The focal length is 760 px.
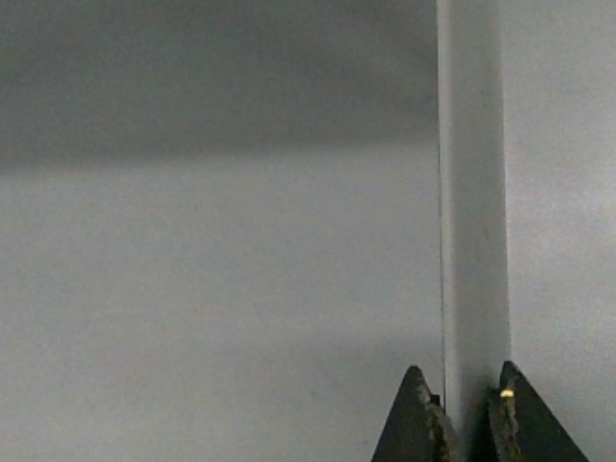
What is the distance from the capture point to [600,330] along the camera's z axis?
0.103m

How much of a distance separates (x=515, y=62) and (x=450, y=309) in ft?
0.170

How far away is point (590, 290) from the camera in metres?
0.106

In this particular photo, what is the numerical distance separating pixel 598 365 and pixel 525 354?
0.034 feet

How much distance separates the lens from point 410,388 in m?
0.088

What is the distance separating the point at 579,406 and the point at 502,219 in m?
0.030

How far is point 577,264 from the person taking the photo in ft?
0.353

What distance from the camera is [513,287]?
4.32 inches

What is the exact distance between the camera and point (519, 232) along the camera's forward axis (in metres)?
0.113

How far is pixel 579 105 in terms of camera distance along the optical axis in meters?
0.112

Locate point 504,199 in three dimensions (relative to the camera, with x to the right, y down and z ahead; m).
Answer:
(0.031, -0.005, 0.117)

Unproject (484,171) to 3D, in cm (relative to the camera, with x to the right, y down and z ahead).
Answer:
(2.7, -0.9, 11.2)

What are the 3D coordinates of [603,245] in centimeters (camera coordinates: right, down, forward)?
(4.3, 0.2, 10.7)

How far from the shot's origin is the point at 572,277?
10.7 cm

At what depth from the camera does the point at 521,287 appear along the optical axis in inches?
4.31
